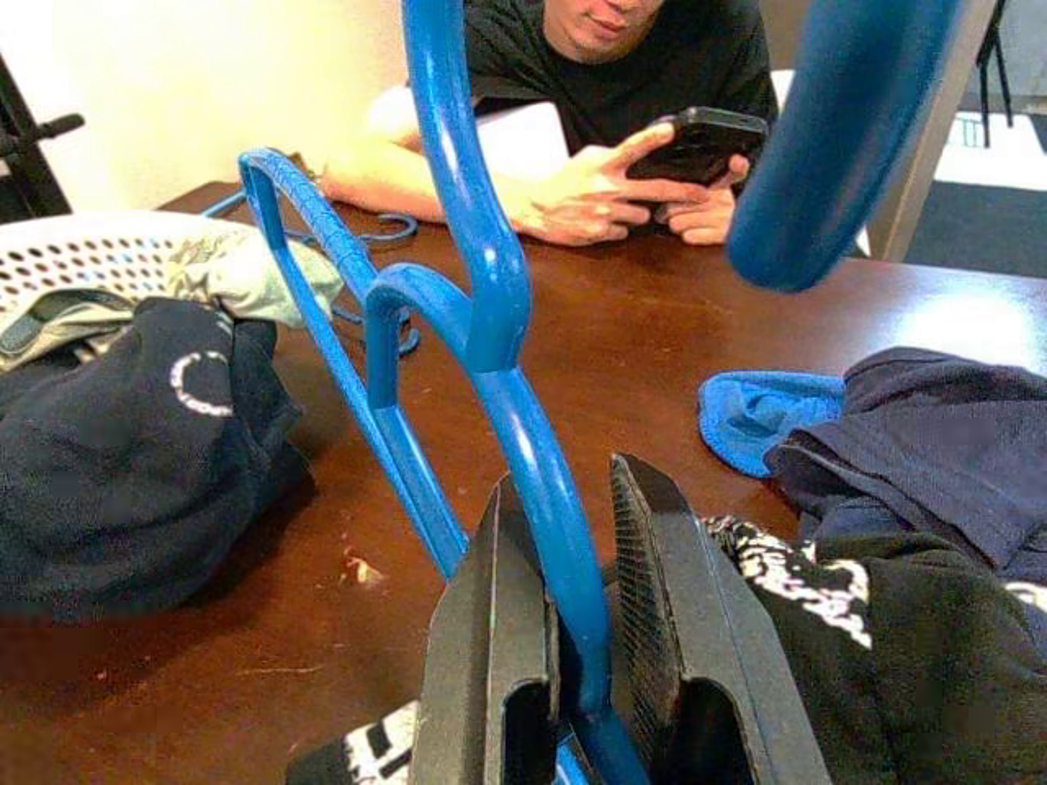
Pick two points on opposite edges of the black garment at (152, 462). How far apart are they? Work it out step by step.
Physical size ≈ 13.9 cm
Opposite edges: (152, 300), (152, 609)
Apparent size = 609 − 300 = 309 px
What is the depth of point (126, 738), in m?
0.273
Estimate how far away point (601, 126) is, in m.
0.773
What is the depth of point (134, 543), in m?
0.272
